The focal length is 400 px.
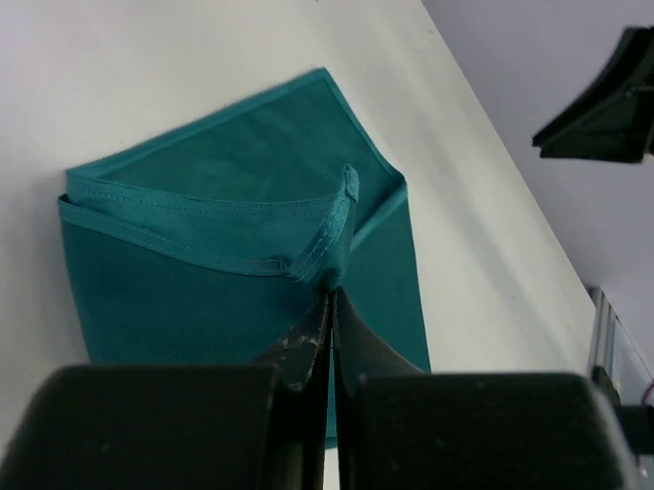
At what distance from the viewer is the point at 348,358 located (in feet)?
0.28

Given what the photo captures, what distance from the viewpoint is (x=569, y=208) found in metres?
0.73

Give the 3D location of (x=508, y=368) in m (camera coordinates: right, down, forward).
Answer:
(0.201, 0.139, 0.456)

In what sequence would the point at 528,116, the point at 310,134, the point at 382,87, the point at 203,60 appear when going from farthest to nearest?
the point at 528,116, the point at 382,87, the point at 310,134, the point at 203,60

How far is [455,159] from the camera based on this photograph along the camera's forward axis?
53.7 centimetres

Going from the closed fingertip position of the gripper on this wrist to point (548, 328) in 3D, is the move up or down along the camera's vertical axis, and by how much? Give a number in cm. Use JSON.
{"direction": "down", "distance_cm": 9.6}

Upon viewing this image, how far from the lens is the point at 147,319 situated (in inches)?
6.94

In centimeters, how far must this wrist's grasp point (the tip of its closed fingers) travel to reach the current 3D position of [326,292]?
0.2

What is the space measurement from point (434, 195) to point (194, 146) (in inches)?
11.43

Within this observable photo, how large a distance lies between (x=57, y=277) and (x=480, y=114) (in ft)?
2.11

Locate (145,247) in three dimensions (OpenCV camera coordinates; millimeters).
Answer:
(-90, 0, 192)

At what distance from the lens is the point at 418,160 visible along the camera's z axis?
1.543 feet

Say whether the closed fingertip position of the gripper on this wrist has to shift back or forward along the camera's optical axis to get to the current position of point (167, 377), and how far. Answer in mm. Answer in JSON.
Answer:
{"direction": "back", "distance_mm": 114}

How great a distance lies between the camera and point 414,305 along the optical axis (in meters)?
0.37

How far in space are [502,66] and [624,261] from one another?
41.9 cm

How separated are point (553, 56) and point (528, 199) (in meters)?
0.23

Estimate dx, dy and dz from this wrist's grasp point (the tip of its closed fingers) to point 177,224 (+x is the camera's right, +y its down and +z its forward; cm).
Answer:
(-7.9, -3.0, 5.8)

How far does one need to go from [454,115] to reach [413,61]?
97mm

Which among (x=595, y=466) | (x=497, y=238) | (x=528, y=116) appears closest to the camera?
(x=595, y=466)

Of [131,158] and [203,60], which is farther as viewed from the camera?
[203,60]

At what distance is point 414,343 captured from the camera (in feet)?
1.18

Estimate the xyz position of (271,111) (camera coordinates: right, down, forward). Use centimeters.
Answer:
(-5.1, -11.3, 33.4)

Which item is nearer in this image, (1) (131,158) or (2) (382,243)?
(1) (131,158)

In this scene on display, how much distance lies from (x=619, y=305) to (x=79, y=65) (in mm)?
918

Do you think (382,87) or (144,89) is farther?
(382,87)

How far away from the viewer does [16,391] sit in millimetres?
175

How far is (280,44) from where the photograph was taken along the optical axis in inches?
14.72
